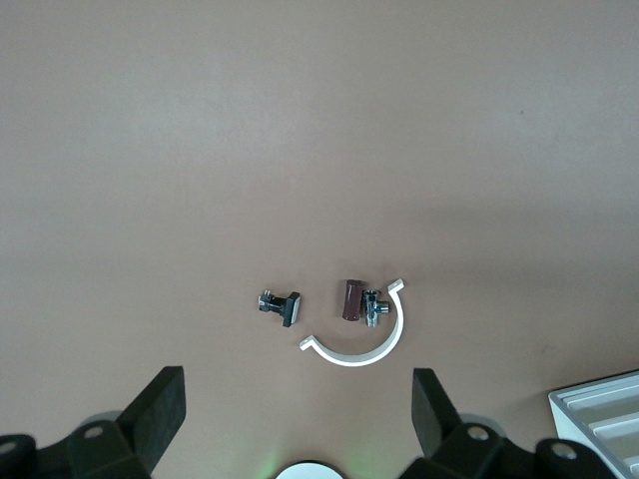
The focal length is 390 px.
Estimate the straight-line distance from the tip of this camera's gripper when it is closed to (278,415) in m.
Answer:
0.58

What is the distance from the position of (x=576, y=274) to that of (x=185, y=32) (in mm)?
703

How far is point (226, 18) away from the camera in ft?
1.81

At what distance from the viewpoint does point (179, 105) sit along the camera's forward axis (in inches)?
22.86

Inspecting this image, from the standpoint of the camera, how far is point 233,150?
0.59 meters

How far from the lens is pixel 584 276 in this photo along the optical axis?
60.9 centimetres

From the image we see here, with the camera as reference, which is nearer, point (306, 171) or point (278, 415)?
point (306, 171)

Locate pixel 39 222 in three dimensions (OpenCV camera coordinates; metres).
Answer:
(-0.466, -0.036, 0.631)

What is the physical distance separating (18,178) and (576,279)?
0.91 metres

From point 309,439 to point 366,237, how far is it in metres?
0.39

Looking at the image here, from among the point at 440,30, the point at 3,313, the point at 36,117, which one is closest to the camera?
the point at 440,30

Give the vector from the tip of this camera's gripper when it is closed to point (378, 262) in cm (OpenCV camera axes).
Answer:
(10.0, -3.2, 45.6)

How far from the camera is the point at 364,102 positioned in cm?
56.8

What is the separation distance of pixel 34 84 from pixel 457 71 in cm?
63.3

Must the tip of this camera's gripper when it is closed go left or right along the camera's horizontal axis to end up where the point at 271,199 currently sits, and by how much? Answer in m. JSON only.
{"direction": "left", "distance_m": 0.070}

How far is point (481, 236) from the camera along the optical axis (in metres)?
0.60

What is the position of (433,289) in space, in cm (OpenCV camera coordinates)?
(18.0, 7.5, 62.5)

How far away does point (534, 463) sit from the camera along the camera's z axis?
0.10 metres

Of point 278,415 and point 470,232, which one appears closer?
point 470,232

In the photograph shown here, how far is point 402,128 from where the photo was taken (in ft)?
1.88

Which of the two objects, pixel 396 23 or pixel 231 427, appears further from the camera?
pixel 231 427

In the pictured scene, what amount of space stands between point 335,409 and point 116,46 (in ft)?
2.23

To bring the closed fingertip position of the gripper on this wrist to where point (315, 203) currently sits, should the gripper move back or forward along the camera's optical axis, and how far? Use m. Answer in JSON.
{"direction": "forward", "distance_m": 0.440}

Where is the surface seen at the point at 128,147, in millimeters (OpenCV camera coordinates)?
(-302, -150, 598)

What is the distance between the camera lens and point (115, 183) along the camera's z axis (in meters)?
0.61

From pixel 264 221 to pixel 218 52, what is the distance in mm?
256

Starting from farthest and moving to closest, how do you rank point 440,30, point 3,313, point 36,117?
point 3,313 > point 36,117 > point 440,30
